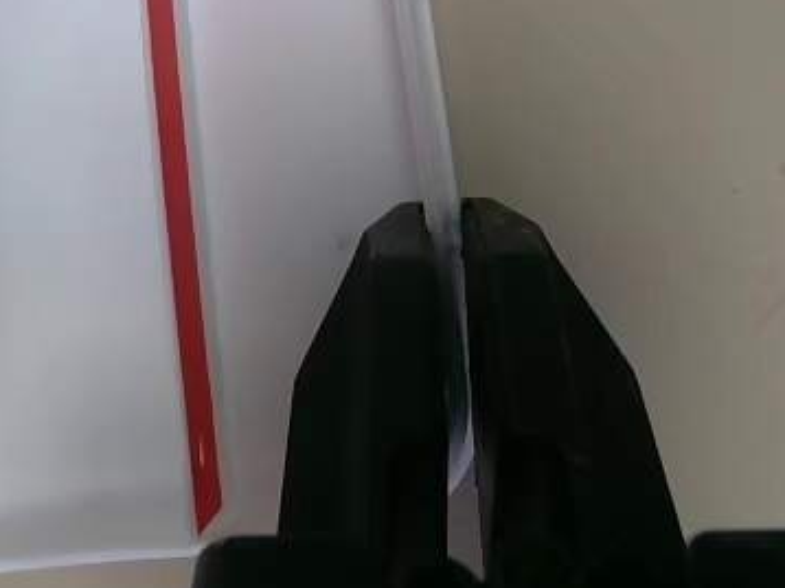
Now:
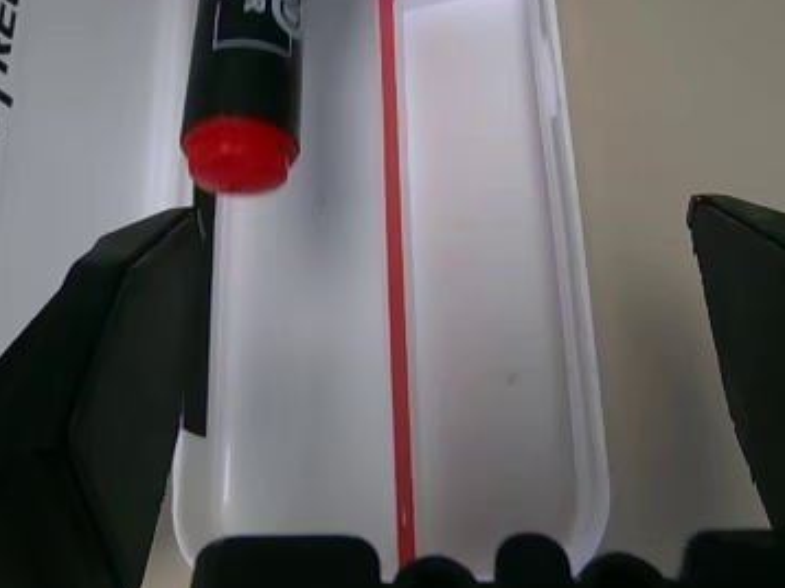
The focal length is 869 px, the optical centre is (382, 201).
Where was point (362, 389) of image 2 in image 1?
[164, 273]
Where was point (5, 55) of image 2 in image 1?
out of view
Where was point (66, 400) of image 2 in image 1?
on the gripper
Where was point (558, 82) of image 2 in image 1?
out of view
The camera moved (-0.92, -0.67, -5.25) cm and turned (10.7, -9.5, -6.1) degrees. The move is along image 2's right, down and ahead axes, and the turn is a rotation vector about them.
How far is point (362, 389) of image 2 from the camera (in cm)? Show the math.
Match in image 1: (164, 273)
Lens distortion: small
Without the rotation = (164, 273) rotated by (-10.7, 9.5, 6.1) degrees = (293, 420)
Parallax in x = 293 - 362 = -69 px
Pixels from centre = 293 - 382 = -89 px
Depth = (focal length × move right - pixels from centre × move ahead) / parallax = (869 × (-0.92) - (-89) × (-5.25)) / (-69) = (-799.48 - 467.25) / (-69) = -1266.73 / (-69) = 18.4 cm
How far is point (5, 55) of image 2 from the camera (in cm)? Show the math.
Match in image 1: out of view, so can't triangulate
Depth by eye ≈ 18.2 cm
